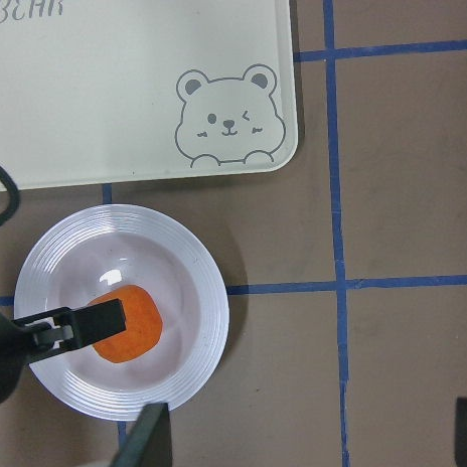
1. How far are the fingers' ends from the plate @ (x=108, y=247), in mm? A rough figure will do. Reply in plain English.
From the end effector fingertips to the plate @ (x=108, y=247) it is 381 mm.
